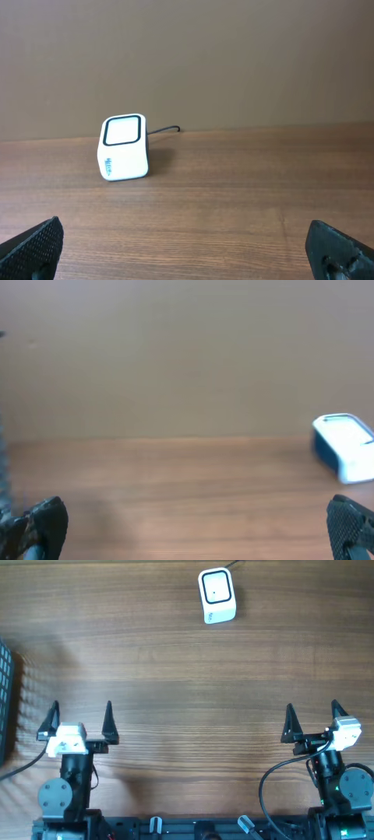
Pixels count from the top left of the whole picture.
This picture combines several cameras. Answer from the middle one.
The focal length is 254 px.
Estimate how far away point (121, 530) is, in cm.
36.8
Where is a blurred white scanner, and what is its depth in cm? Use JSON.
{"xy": [351, 447], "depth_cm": 44.7}
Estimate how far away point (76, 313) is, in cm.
55.0
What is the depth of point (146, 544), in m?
0.34
